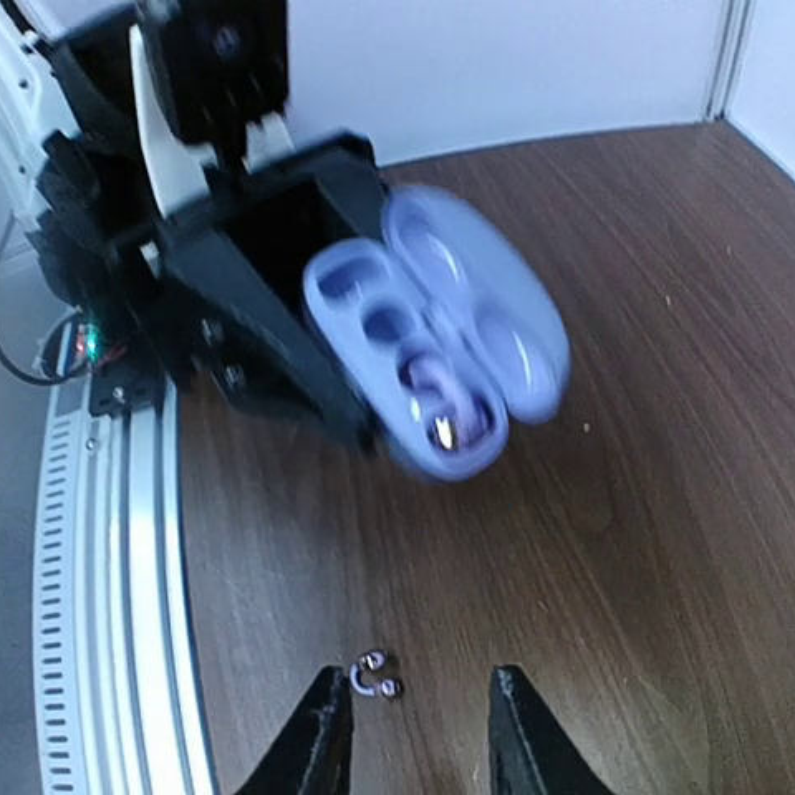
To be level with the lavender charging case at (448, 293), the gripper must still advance 0.073 meters.
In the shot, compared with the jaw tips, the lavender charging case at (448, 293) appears higher.
